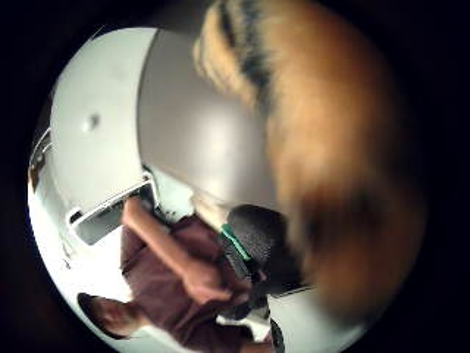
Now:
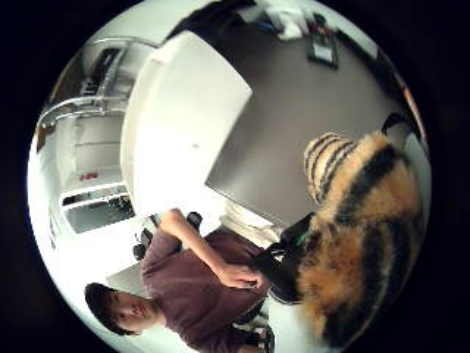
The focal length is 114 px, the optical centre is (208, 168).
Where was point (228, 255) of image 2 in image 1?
[193, 244]
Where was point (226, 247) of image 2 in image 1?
[191, 235]
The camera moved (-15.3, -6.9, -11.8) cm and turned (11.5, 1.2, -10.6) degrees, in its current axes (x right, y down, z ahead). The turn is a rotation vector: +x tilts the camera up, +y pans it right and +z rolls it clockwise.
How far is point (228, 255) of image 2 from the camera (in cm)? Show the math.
Same point in image 1: (193, 244)
Lens distortion: too large to triangulate
Depth by eye ≈ 33.9 cm
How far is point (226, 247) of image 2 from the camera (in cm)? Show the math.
Same point in image 1: (191, 235)
Lens distortion: too large to triangulate
Depth by eye ≈ 36.9 cm
